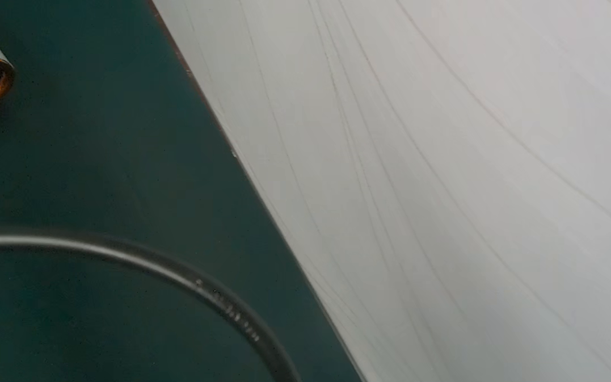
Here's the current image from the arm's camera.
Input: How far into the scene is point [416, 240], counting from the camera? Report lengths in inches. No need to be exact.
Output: 19
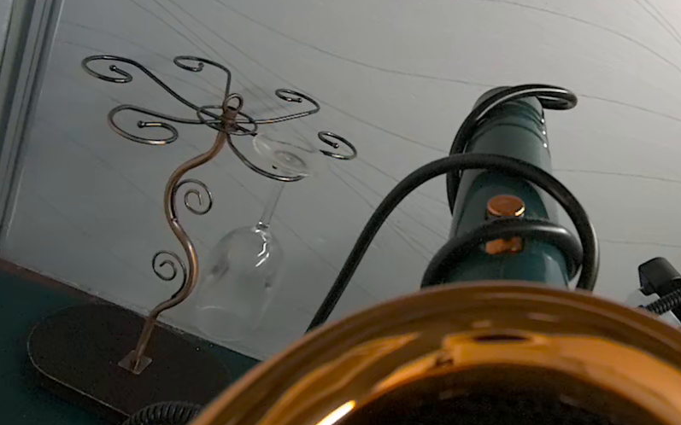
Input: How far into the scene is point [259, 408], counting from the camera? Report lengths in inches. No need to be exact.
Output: 3
